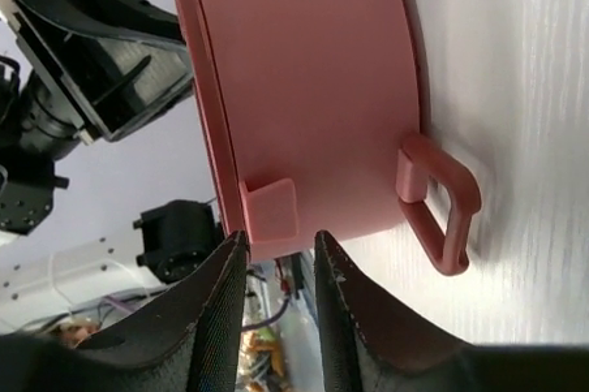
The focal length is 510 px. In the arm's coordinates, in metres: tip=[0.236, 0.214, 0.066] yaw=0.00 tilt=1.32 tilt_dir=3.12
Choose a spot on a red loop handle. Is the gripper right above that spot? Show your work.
Red loop handle: at (425, 163)
Where the gripper would land: (453, 203)
Gap right in the image ≈ -0.007 m
Gap up in the image ≈ 0.014 m
Image right, in the arm's axes = (cos(yaw), sin(yaw)) = (cos(0.00), sin(0.00)) = (1.000, 0.000)
Image up, in the arm's axes = (-sin(yaw), cos(yaw)) = (0.000, 1.000)
Move = gap right * image right + gap up * image up = -0.007 * (1.000, 0.000) + 0.014 * (0.000, 1.000) = (-0.007, 0.014) m
Goal = tip + move = (0.236, 0.214) + (-0.007, 0.014) = (0.229, 0.228) m
Distance to move = sqrt((-0.007)^2 + 0.014^2) = 0.016 m
Lined up (within 0.02 m)? 0.016 < 0.02, so yes
